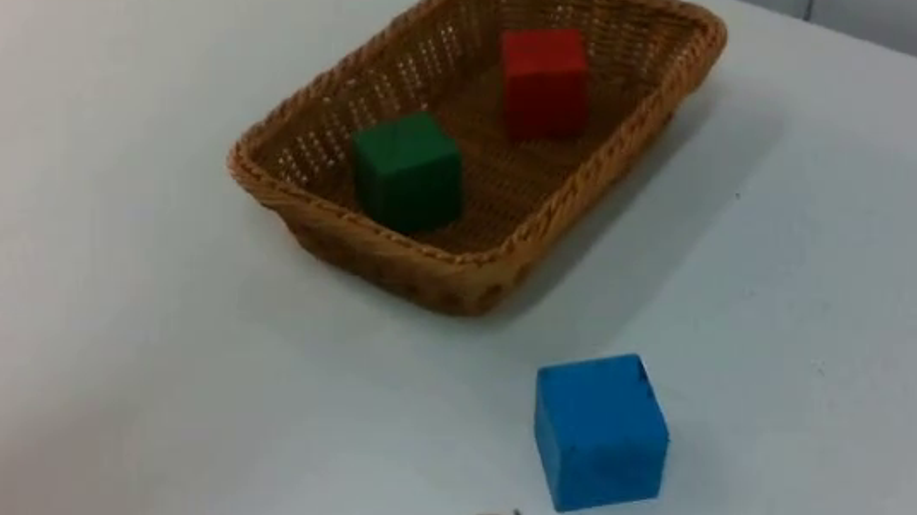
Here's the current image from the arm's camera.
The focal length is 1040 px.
**closest to cam between the brown wicker basket and the blue cube at 601,428?
A. the brown wicker basket
B. the blue cube**
B.

**Hey, how wide's the red cube at 543,60?
A. 0.09 m
B. 0.03 m
C. 0.05 m**
C.

**The red cube at 543,60 is how far from the camera?
A. 0.34 m
B. 0.64 m**
B.

